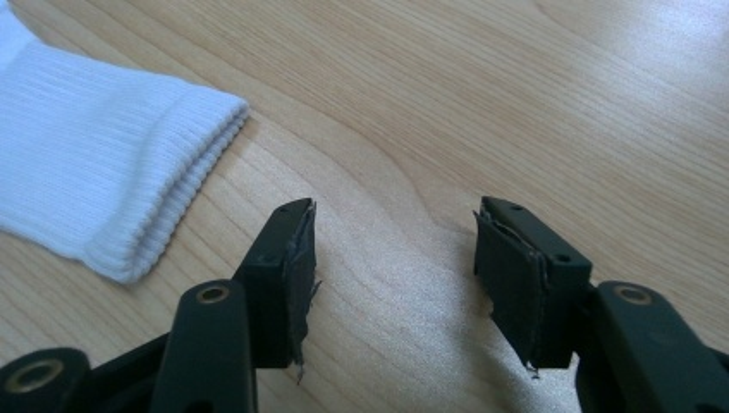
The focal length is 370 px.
Query: Need depth of point 164,205 from the camera.
1) 0.208 meters
2) 0.036 meters
3) 0.065 meters
4) 0.116 meters
Result: 4
Query: how far away is point 231,267 from the camera in this shot
1) 0.066 meters
2) 0.113 meters
3) 0.194 meters
4) 0.331 meters
Result: 2
Query: Estimate how far from the lens point 257,38 is.
1) 0.074 meters
2) 0.322 meters
3) 0.036 meters
4) 0.155 meters
Result: 4
Query: Depth to point 420,240, please.
1) 0.064 meters
2) 0.206 meters
3) 0.115 meters
4) 0.036 meters
Result: 3
Query: Identify whichever of point 556,357 and point 513,57 lies farther from the camera.
1) point 556,357
2) point 513,57
Result: 2
Query: What is the distance between the camera and point 325,264?
1) 0.053 meters
2) 0.113 meters
3) 0.077 meters
4) 0.165 meters
Result: 2
Query: For the log: distance between point 556,357 and point 420,240?
1) 0.051 meters
2) 0.193 meters
3) 0.080 meters
4) 0.124 meters
Result: 1
